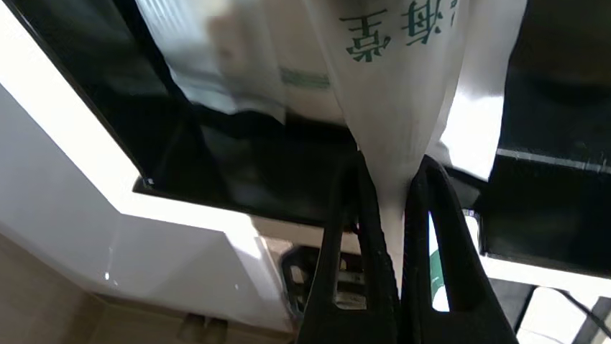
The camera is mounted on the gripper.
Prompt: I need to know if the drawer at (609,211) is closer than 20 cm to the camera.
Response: Yes

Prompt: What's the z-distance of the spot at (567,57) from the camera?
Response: 13.0 cm

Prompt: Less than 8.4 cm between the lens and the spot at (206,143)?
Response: No

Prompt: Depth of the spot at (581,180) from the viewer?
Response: 16.3 cm

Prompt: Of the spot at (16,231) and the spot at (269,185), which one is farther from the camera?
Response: The spot at (16,231)

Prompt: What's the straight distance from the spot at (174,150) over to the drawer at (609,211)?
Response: 16.2 cm

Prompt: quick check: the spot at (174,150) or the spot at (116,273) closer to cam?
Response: The spot at (174,150)

